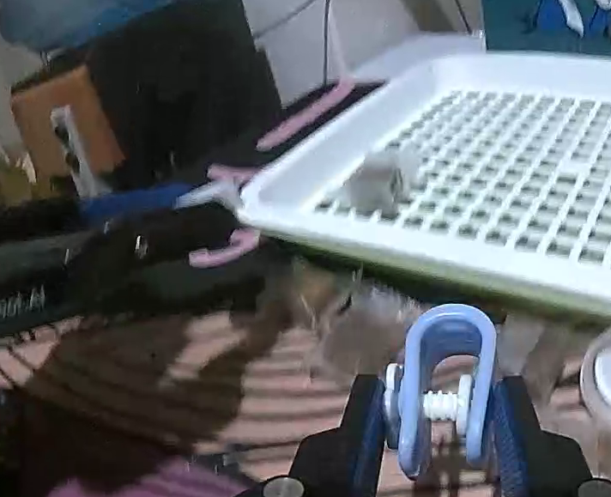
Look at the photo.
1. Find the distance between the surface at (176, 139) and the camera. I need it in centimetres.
Approximately 54.2 cm.
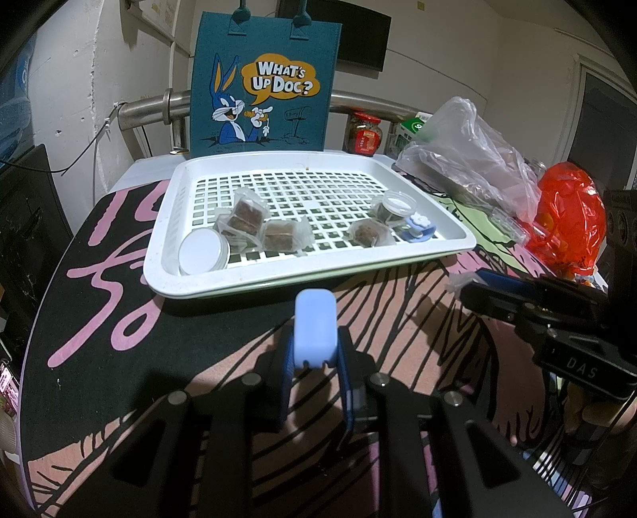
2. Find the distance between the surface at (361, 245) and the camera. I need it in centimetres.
Approximately 21.9 cm.
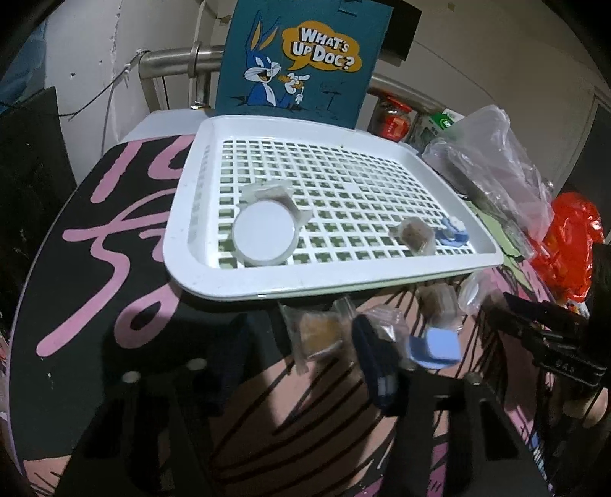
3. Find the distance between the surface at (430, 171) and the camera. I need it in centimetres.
Approximately 29.0 cm.
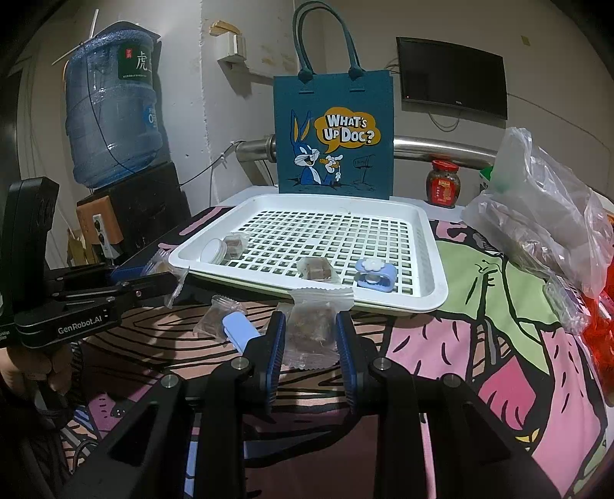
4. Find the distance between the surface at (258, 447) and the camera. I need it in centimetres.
Approximately 11.3 cm.
